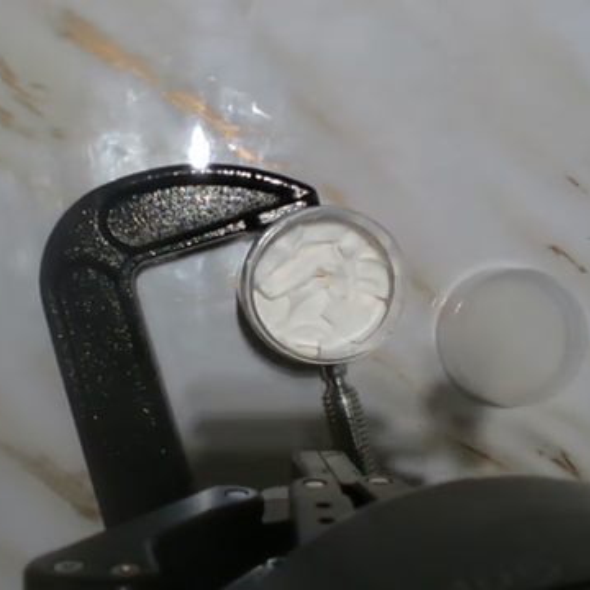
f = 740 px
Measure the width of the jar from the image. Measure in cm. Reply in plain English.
Roughly 6.6 centimetres.

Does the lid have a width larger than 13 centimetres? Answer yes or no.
No

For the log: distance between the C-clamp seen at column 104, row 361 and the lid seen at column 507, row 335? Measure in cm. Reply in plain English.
Somewhere around 19.6 centimetres.

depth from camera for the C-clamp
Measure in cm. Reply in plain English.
35.3 centimetres or so.

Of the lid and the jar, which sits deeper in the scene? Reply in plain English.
I think the lid.

